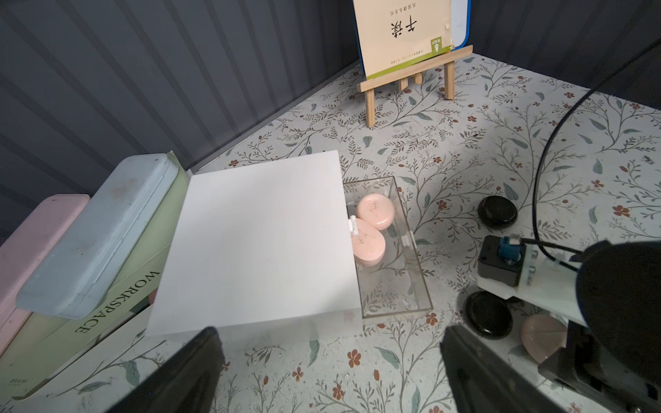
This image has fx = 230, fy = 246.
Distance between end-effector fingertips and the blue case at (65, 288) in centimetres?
Distance is 29.9 cm.
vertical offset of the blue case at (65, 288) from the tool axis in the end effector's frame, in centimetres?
You'd move 8.6 cm down.
